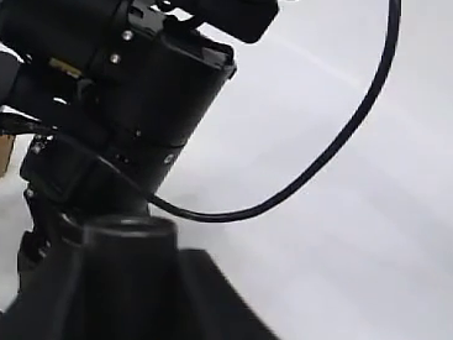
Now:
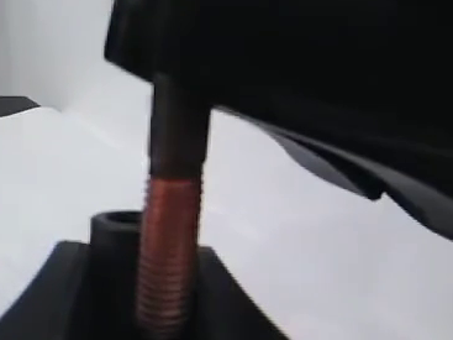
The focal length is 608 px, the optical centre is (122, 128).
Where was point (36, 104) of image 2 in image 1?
out of view
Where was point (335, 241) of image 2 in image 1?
out of view
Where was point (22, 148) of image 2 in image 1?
hidden
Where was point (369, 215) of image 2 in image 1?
out of view
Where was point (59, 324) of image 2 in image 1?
on the gripper
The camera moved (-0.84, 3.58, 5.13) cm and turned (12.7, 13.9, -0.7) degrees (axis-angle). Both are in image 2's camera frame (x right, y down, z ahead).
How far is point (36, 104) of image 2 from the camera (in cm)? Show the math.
In image 1: out of view, so can't triangulate
Depth ≈ 89.7 cm
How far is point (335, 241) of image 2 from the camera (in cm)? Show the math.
In image 1: out of view, so can't triangulate
Depth ≈ 69.3 cm
